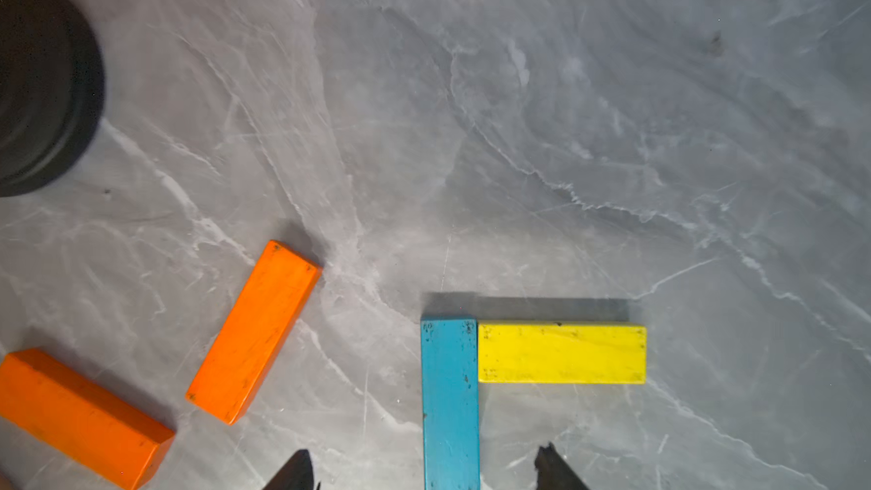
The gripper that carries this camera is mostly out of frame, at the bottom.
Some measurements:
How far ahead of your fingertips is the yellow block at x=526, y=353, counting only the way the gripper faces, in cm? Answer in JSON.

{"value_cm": 7.9}

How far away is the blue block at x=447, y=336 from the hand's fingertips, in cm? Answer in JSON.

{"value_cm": 8.3}

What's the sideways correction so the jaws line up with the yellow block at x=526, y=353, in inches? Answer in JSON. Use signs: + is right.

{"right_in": 2.0}

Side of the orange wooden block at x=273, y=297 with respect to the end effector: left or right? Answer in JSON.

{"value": "left"}

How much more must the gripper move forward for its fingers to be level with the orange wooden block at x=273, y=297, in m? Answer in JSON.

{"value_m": 0.088}

